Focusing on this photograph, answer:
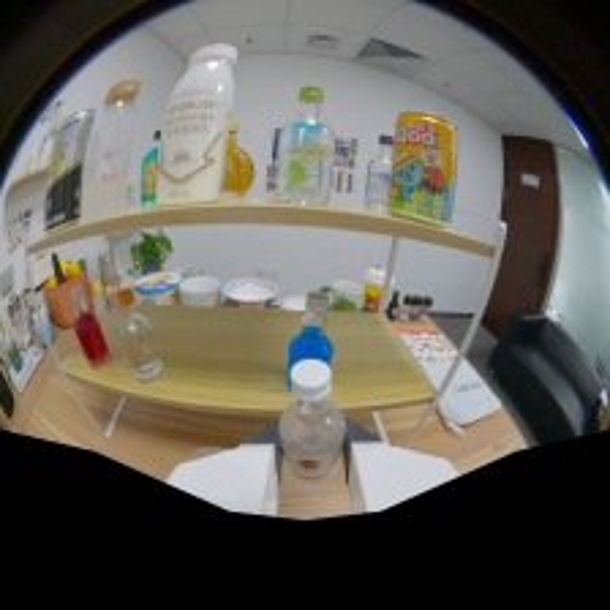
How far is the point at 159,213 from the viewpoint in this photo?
0.116 metres

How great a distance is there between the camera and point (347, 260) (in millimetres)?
2072

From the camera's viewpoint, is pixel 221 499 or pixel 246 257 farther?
pixel 246 257

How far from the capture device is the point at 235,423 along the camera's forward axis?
1.131 ft

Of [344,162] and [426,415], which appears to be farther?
[344,162]

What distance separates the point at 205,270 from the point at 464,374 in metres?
2.051

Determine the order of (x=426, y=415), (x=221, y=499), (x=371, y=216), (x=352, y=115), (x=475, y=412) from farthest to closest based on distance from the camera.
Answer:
1. (x=352, y=115)
2. (x=475, y=412)
3. (x=426, y=415)
4. (x=371, y=216)
5. (x=221, y=499)

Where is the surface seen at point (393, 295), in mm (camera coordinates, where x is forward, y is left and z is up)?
(680, -265, 34)

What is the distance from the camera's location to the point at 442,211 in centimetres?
14.3

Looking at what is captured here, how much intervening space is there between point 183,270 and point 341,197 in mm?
1346

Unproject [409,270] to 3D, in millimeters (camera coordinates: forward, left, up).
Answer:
(2174, -1031, 353)

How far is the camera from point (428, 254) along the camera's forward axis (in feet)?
6.932

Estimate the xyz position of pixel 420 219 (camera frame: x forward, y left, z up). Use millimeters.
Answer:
(153, -85, 65)

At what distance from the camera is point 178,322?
12.28 inches

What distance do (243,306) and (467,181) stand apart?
8.336 feet

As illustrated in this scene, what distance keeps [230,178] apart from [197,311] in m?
0.210

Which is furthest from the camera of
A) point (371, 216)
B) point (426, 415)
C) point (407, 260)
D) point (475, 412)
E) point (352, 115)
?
point (407, 260)

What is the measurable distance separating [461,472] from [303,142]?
0.479m

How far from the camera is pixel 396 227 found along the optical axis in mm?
134

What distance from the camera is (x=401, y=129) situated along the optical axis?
133mm

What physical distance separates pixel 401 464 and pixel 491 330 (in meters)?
3.045

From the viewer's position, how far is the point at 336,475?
0.906 feet

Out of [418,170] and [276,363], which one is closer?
[418,170]
